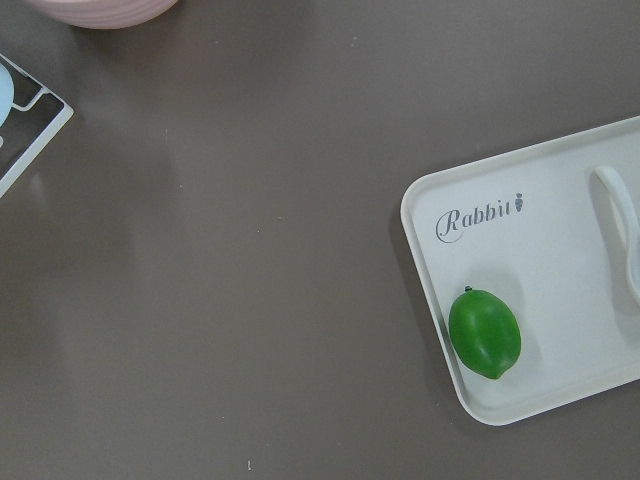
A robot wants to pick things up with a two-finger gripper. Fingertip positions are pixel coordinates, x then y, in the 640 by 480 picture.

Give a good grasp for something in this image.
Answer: [[470, 385], [481, 279]]

